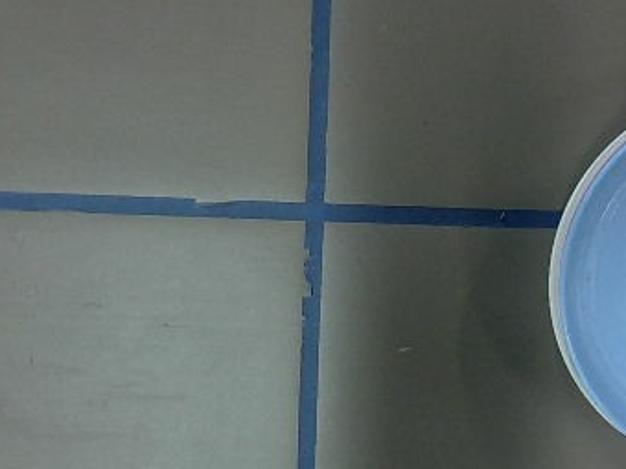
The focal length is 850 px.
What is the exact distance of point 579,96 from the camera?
0.449 metres

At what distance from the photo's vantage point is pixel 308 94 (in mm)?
455

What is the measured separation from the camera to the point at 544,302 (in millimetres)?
460

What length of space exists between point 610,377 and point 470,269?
0.310ft

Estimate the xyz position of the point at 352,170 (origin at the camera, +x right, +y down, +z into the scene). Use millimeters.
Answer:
(21, -34, 458)

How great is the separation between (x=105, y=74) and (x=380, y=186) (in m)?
0.155

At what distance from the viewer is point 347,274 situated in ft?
1.519

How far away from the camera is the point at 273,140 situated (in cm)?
45.8

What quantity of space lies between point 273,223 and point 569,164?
162mm

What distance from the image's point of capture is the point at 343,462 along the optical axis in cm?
47.3

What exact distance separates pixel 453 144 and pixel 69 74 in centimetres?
20.5

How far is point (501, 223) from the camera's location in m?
0.457

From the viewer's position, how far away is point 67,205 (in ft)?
1.526

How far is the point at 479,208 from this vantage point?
0.456 metres

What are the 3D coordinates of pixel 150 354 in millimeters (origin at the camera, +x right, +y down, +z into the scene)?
(-89, 66, 472)

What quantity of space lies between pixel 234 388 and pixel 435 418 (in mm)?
112

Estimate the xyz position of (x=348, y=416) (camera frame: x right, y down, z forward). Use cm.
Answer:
(2.0, 10.1, 47.0)

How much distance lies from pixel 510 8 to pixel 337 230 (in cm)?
14.8
